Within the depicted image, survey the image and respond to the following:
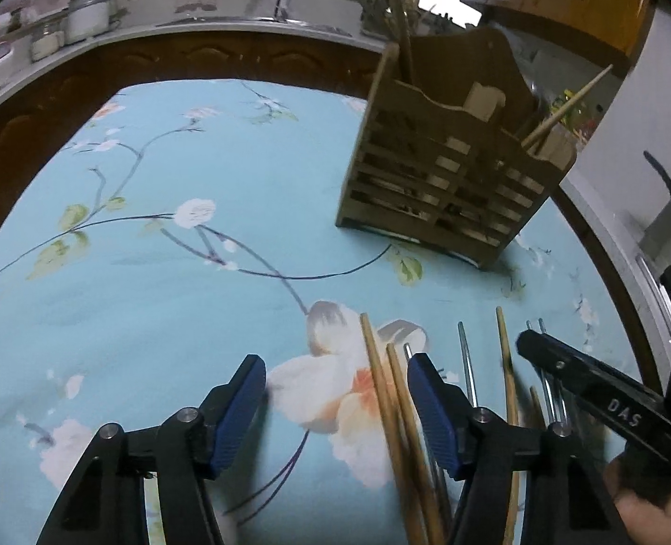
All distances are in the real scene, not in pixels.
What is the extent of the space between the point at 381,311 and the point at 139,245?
165mm

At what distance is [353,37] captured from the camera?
0.884m

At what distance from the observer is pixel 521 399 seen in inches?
6.42

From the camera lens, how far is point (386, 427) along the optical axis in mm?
135

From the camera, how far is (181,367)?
12.6cm

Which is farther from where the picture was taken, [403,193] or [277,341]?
[403,193]

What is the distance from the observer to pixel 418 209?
0.201 metres

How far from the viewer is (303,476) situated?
4.34 inches

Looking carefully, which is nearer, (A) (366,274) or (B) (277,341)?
(B) (277,341)

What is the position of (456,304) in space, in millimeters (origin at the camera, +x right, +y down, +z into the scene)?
(88, 23, 200)

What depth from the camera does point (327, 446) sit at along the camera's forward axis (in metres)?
0.122

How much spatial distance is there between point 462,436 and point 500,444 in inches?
0.48

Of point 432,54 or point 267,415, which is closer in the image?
point 267,415

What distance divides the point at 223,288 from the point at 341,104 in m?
0.356

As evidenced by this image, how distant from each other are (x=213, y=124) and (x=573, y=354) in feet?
1.250

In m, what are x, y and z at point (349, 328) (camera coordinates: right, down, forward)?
(0.008, 0.032, 0.167)

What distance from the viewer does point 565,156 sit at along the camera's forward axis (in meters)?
0.144
